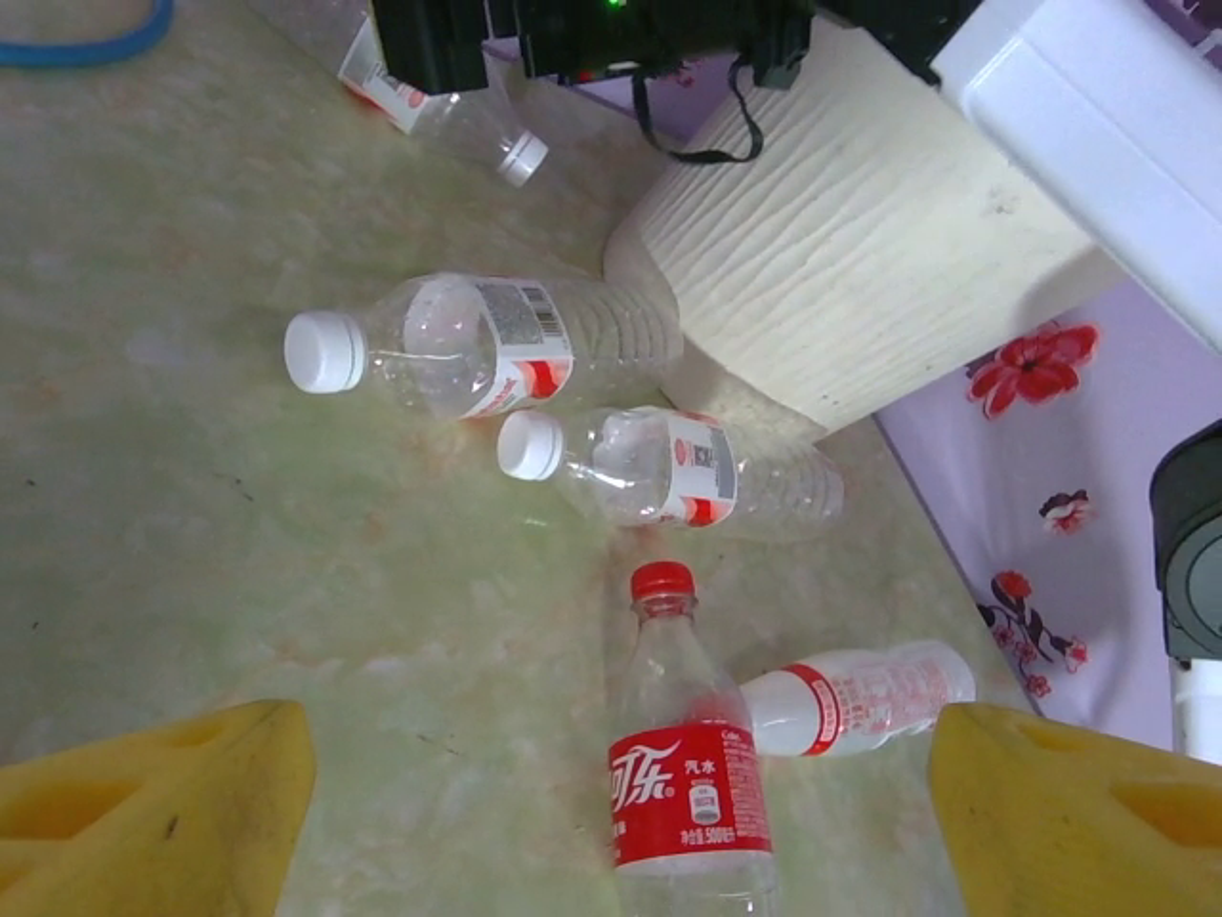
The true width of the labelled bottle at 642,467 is 57 mm.
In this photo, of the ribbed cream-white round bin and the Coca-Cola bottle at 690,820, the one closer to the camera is the Coca-Cola bottle.
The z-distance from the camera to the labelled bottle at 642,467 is 367 mm.
